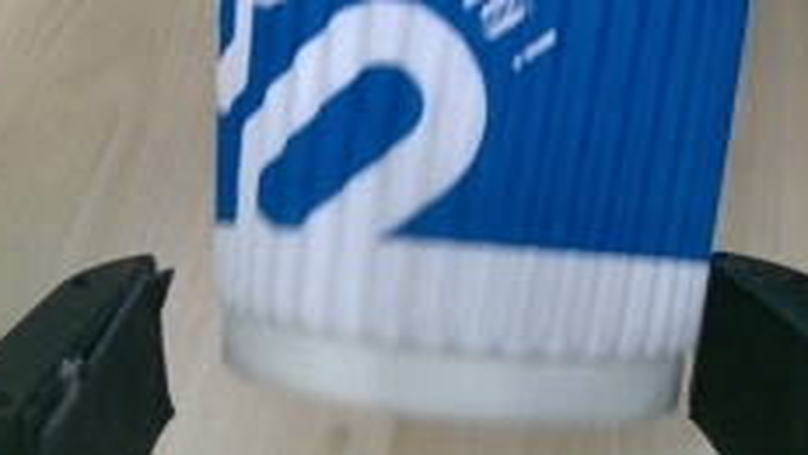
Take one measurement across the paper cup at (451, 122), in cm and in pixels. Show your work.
Actual size ≈ 4.9 cm
Edge pixels: (220, 117), (727, 129)
Size in the image = sqrt((727 - 220)^2 + (129 - 117)^2) = 507 px
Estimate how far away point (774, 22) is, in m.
0.235
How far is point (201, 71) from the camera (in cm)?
22.5
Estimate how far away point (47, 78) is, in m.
0.223
